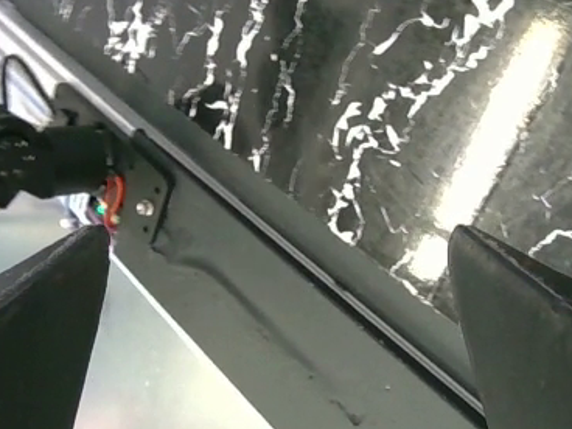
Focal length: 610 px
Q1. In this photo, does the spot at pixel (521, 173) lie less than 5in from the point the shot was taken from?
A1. No.

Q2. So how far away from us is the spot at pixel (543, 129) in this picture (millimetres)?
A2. 310mm.

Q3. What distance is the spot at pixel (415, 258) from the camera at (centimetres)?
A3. 37.1cm.

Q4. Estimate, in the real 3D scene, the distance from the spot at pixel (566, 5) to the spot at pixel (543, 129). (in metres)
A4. 0.063m.

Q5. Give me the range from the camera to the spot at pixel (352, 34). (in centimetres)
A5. 37.7cm.

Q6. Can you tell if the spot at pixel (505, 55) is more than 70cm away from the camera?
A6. No.

